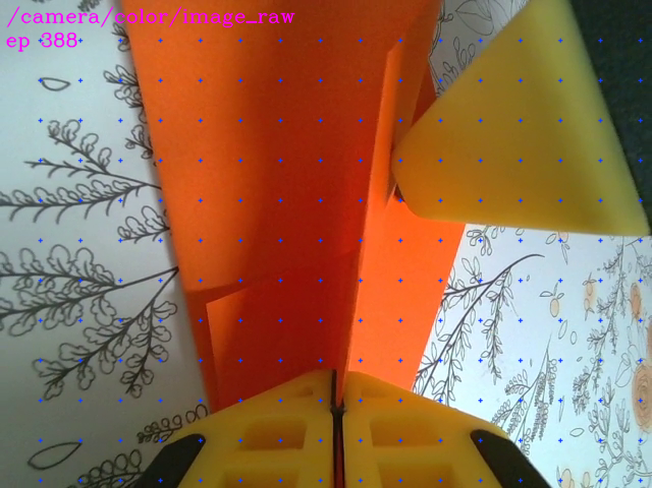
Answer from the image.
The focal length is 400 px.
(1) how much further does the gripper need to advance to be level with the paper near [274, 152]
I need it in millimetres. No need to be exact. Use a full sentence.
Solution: For the fingertips to be even with the paper near [274, 152], the arm must advance 25 millimeters.
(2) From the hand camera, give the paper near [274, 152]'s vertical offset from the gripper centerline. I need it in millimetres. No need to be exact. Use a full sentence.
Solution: In the tool frame, the up-or-down offset from the tool line to the paper near [274, 152] is 50 millimeters up.
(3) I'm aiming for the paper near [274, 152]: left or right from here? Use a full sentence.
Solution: To bring the tool in line with the paper near [274, 152], nudge it left.
